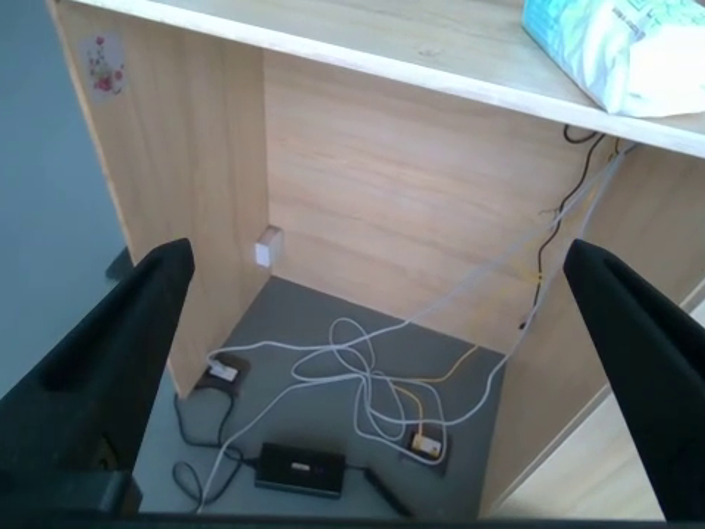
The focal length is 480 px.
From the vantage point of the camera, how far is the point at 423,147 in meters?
1.035

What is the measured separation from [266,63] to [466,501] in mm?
1071

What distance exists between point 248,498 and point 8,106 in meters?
2.020

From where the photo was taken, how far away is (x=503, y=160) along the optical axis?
3.258 ft

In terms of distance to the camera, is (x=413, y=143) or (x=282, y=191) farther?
(x=282, y=191)

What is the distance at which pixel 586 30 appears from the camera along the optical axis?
1.407 ft

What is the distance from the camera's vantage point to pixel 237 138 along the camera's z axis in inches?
40.16

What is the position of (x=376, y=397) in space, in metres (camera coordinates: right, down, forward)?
(0.067, 0.352, 1.278)

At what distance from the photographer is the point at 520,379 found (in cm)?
113.6

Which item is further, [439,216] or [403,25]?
[439,216]

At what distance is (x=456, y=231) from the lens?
3.798 feet

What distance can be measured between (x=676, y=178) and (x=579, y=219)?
34.3cm

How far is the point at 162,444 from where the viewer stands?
46.51 inches

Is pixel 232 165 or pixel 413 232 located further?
pixel 413 232

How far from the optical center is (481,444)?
1.206 metres

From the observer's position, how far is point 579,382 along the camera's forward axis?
78.2 cm

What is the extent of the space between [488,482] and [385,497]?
0.241m

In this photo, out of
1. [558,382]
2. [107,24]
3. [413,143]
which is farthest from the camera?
[413,143]

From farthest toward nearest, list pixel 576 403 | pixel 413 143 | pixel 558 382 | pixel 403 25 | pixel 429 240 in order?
pixel 429 240 > pixel 413 143 > pixel 558 382 > pixel 576 403 > pixel 403 25

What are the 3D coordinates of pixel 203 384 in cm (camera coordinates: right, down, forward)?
(-39.6, 32.1, 129.1)

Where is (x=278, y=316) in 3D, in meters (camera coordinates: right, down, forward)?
(-0.217, 0.156, 1.440)

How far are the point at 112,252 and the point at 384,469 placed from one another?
1.107m

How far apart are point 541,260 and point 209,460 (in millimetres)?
915
